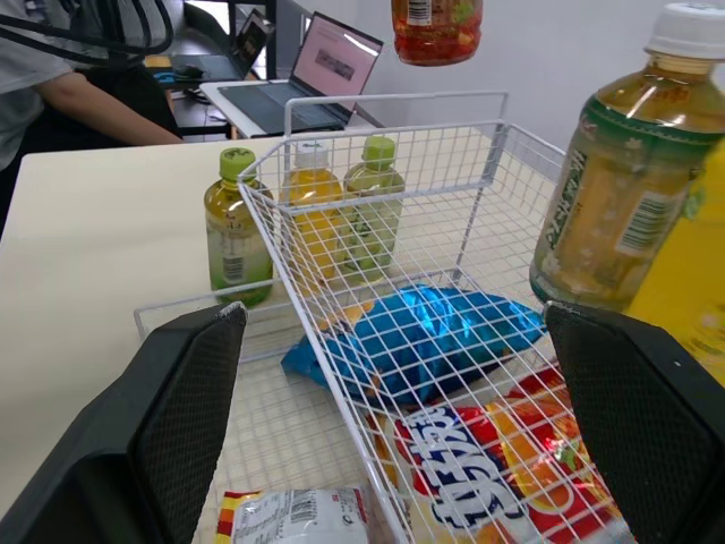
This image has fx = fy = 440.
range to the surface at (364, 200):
0.32 metres
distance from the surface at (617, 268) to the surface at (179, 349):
0.20 metres
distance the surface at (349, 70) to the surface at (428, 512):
1.05 metres
